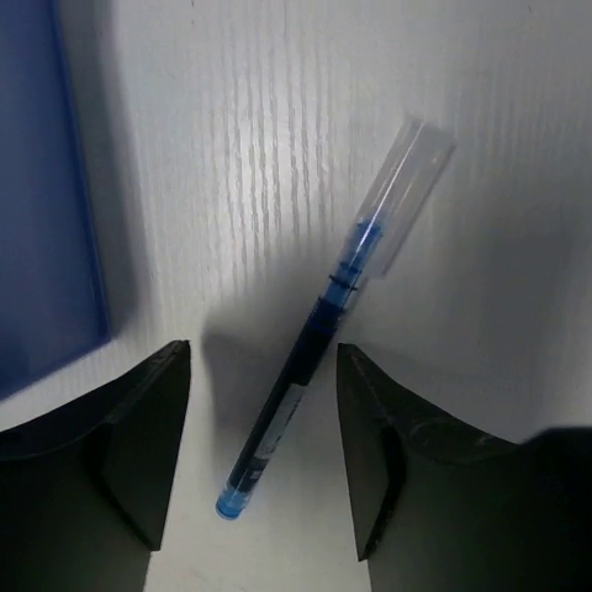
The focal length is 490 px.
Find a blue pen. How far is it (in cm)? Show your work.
Pixel: (311, 342)
Edge pixels: (224, 517), (433, 128)
Apparent size = sqrt((433 - 224)**2 + (517 - 128)**2) = 442 px
Physical size ~ 14.6 cm
Depth = focal length * physical size / apparent size = 490 * 14.6 / 442 = 16.2 cm
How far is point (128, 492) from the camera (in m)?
0.091
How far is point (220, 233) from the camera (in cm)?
15.6
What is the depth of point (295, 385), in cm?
15.9
